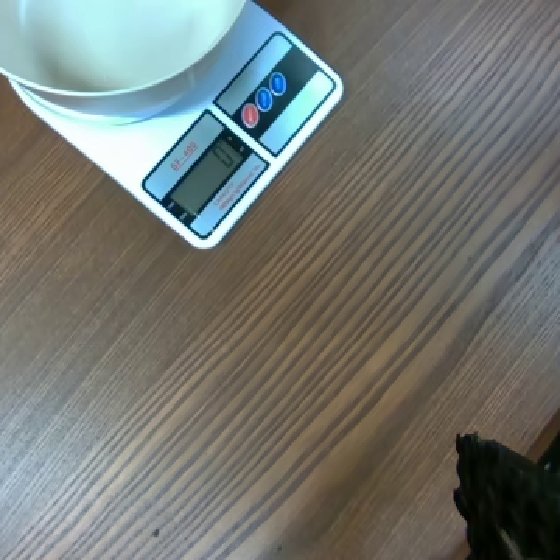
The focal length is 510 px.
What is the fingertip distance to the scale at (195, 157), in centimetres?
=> Around 25.8 centimetres, I'd say.
